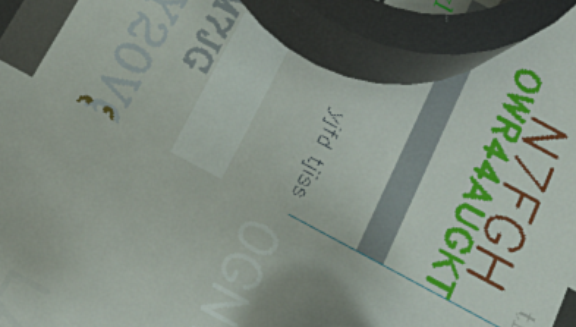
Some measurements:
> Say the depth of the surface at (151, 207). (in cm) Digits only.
16.0
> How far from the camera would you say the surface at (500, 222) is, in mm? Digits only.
182
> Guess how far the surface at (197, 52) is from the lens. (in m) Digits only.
0.169
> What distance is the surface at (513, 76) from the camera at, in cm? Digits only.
18.9
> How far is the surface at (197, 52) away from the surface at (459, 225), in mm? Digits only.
76
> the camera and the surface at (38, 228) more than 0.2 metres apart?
nope
